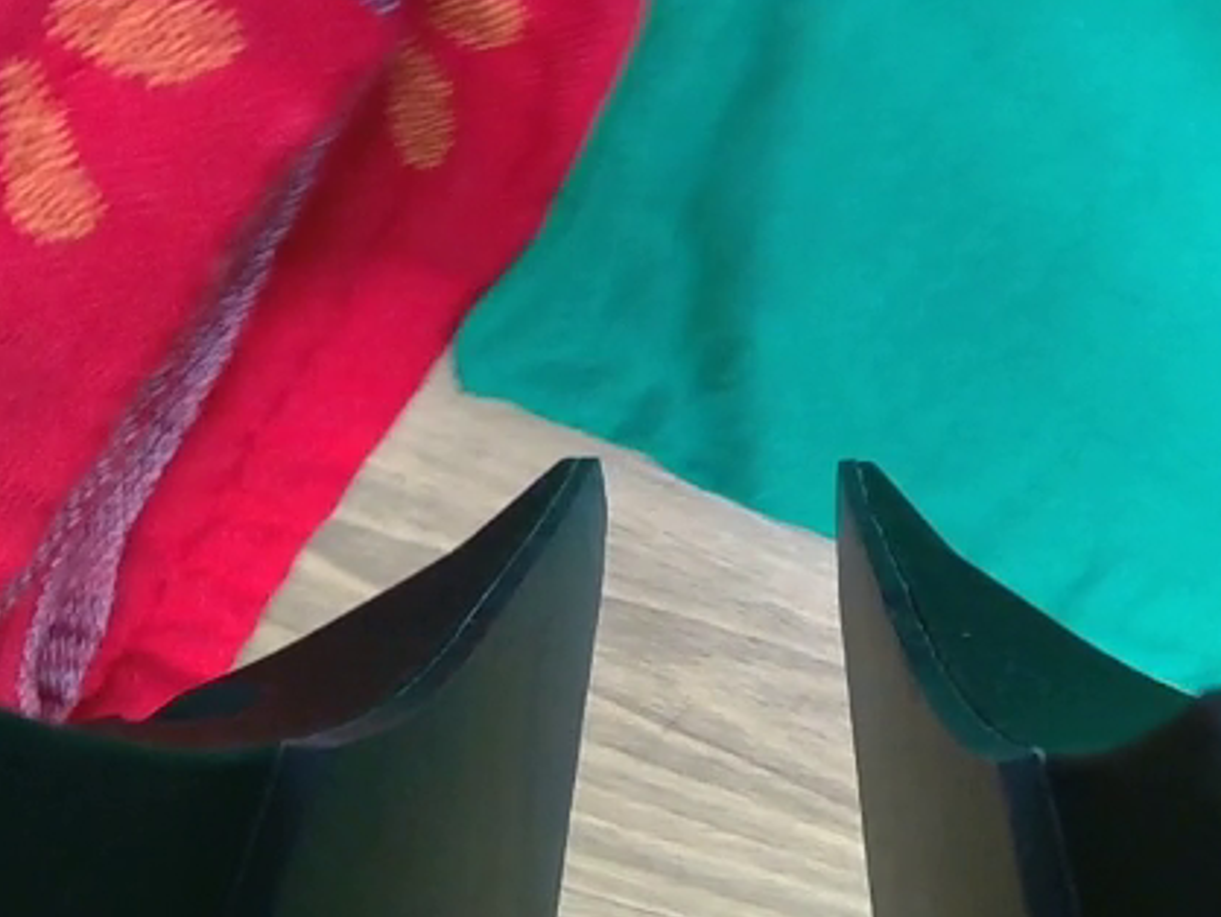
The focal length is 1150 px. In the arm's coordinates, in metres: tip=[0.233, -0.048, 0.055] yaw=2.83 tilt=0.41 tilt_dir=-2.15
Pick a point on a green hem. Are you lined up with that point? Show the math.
Green hem: at (699, 451)
Spot straight below the gripper: (695, 338)
Offset right in the picture ≈ 0.000 m
Offset up in the picture ≈ -0.022 m
Picture right, in the arm's axes = (cos(yaw), sin(yaw)) = (cos(2.83), sin(2.83)) = (-0.952, 0.307)
Picture up, in the arm's axes = (-sin(yaw), cos(yaw)) = (-0.307, -0.952)
Move = offset right · picture right + offset up · picture up = 0.000 · (-0.952, 0.307) + (-0.022) · (-0.307, -0.952) = (0.007, 0.021) m
Target = tip + move = (0.233, -0.048) + (0.007, 0.021) = (0.240, -0.027) m
Distance to move = √(0.007² + 0.021²) = 0.022 m
Lined up (within 0.02 m)? 0.022 ≥ 0.02, so no
